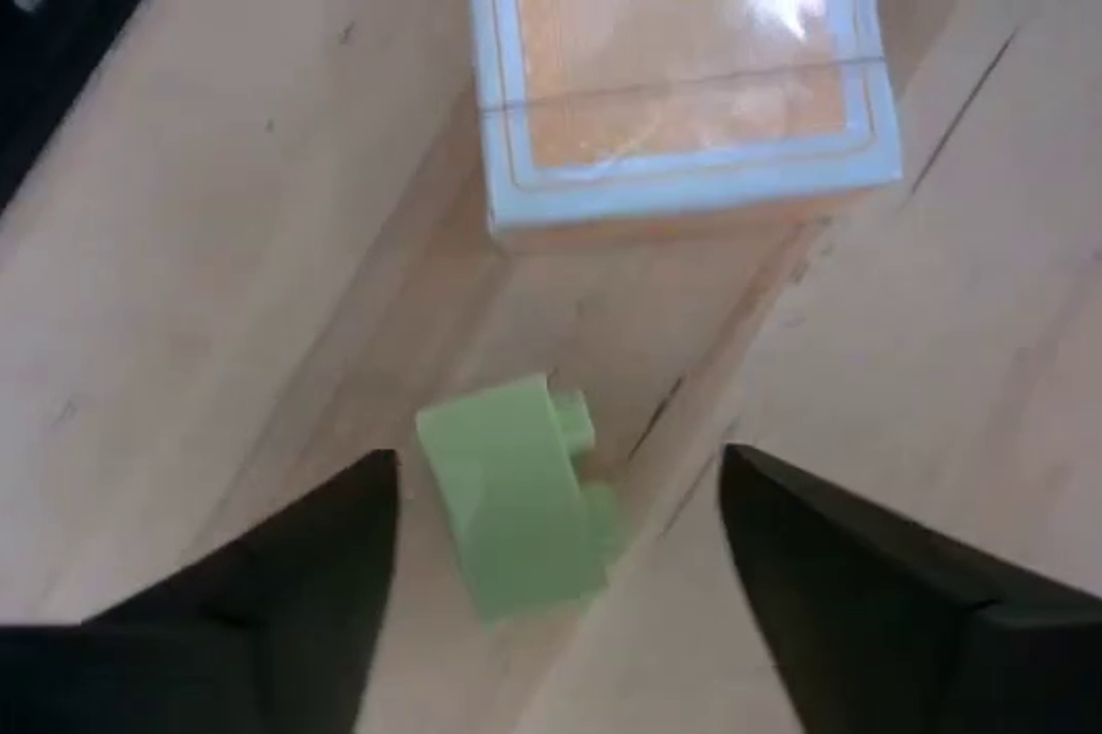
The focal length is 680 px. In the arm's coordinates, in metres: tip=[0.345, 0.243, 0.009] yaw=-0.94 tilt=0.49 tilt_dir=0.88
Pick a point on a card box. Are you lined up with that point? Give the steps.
Card box: pixel (680, 105)
Where the gripper would land: (574, 485)
Offset right in the image: about 0.018 m
Offset up in the image: about 0.061 m
Image right, in the arm's axes = (cos(yaw), sin(yaw)) = (cos(-0.94), sin(-0.94)) = (0.590, -0.808)
Image up, in the arm's axes = (-sin(yaw), cos(yaw)) = (0.808, 0.590)
Move = offset right * image right + offset up * image up = 0.018 * (0.590, -0.808) + 0.061 * (0.808, 0.590) = (0.060, 0.021) m
Goal = tip + move = (0.345, 0.243) + (0.060, 0.021) = (0.405, 0.264) m
Distance to move = sqrt(0.060^2 + 0.021^2) = 0.064 m
Lined up (within 0.02 m)? 0.064 >= 0.02, so no
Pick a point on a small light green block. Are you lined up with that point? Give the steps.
Small light green block: pixel (518, 500)
Where the gripper would land: (574, 485)
Offset right in the image: about -0.007 m
Offset up in the image: about -0.001 m
Image right, in the arm's axes = (cos(yaw), sin(yaw)) = (cos(-0.94), sin(-0.94)) = (0.590, -0.808)
Image up, in the arm's axes = (-sin(yaw), cos(yaw)) = (0.808, 0.590)
Move = offset right * image right + offset up * image up = -0.007 * (0.590, -0.808) + (-0.001) * (0.808, 0.590) = (-0.005, 0.005) m
Goal = tip + move = (0.345, 0.243) + (-0.005, 0.005) = (0.340, 0.248) m
Distance to move = sqrt((-0.005)^2 + 0.005^2) = 0.007 m
Lined up (within 0.02 m)? 0.007 < 0.02, so yes
